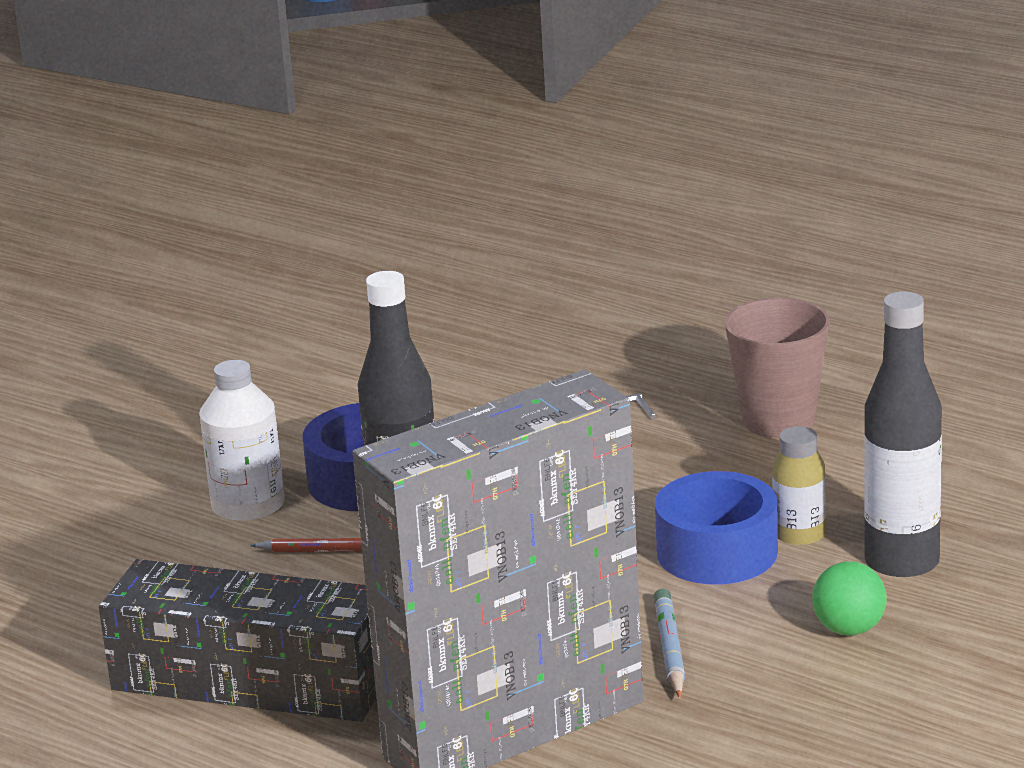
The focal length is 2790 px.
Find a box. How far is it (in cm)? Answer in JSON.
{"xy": [502, 574], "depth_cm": 196.2}
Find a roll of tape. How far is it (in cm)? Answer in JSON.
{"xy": [716, 527], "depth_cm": 221.1}
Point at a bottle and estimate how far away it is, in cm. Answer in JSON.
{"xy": [902, 449], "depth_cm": 216.5}
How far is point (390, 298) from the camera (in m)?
2.218
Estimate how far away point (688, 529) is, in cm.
221.1
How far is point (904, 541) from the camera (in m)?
2.204
